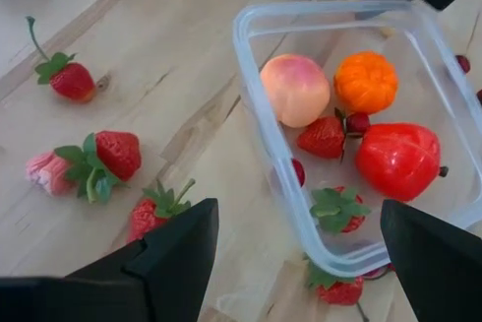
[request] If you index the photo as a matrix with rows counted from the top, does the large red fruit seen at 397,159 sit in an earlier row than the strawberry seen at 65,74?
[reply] no
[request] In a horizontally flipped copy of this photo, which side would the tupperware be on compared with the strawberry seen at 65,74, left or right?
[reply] left
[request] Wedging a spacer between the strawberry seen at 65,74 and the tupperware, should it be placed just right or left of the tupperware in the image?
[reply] left
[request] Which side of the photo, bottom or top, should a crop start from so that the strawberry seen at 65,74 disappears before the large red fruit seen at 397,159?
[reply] top
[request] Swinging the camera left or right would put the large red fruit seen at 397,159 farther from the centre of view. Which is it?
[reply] left
